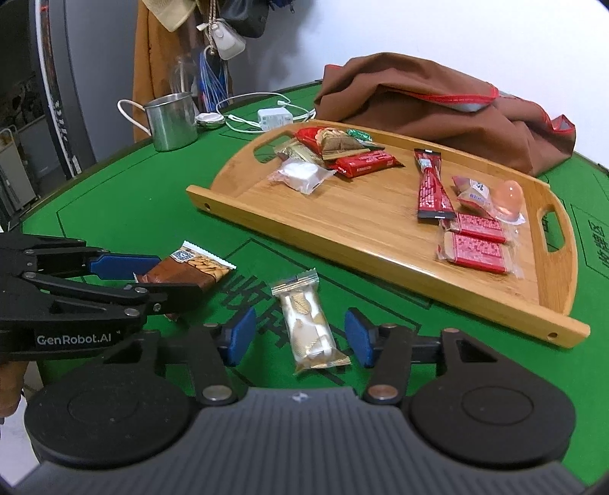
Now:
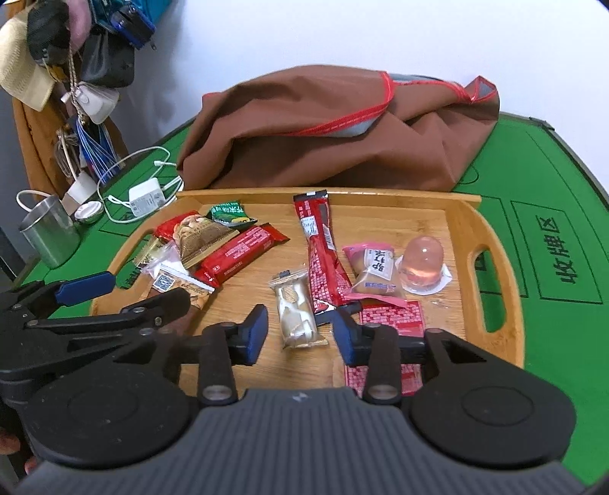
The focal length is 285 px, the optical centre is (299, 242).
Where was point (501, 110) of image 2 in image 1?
[575, 150]
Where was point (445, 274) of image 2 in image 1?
[520, 218]
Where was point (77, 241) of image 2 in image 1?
[195, 138]
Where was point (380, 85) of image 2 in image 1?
[488, 88]
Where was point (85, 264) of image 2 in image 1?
[203, 152]
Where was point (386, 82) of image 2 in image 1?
[492, 88]
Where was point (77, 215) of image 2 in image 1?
[199, 118]
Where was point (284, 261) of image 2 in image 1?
[400, 178]
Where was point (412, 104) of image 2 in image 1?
[509, 109]
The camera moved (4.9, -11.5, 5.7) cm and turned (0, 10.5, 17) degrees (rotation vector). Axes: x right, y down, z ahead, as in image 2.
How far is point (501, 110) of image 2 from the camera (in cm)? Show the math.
In image 1: (575, 150)
Lens distortion: too large to triangulate
Depth: about 52.8 cm
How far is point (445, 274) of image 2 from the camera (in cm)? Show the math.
In image 1: (520, 218)
Lens distortion: too large to triangulate
Depth: about 21.9 cm
